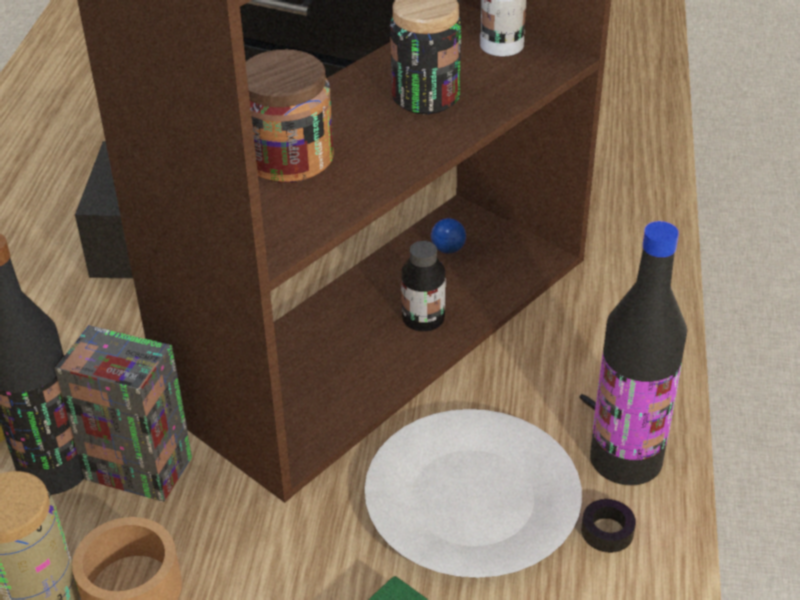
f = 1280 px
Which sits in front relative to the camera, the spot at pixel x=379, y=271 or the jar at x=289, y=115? the jar at x=289, y=115
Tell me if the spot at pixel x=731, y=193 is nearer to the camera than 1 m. no
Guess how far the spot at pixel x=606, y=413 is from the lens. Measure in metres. approximately 1.26 m
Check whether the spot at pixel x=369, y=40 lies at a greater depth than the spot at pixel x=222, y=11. yes
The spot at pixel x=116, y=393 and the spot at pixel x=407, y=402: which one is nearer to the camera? the spot at pixel x=116, y=393
